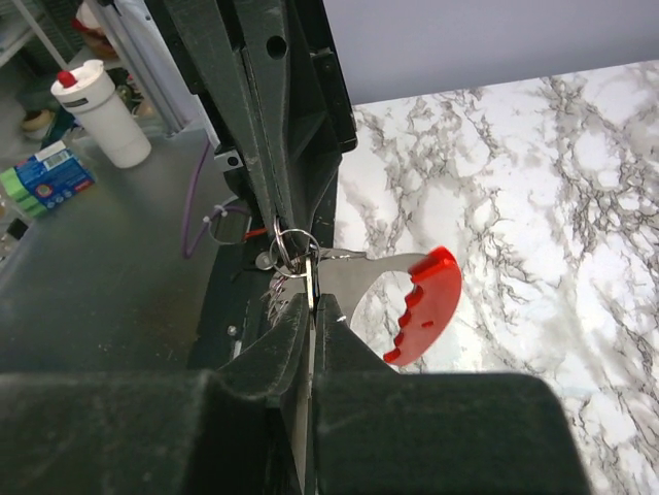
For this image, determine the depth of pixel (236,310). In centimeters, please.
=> 49.6 cm or so.
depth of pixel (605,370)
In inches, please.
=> I'd estimate 14.6 in.
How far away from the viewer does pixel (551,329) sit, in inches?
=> Somewhere near 15.9 in.
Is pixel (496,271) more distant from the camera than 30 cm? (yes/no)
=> yes
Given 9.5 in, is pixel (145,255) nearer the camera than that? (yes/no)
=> no
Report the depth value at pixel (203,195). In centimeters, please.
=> Around 65.0 cm.
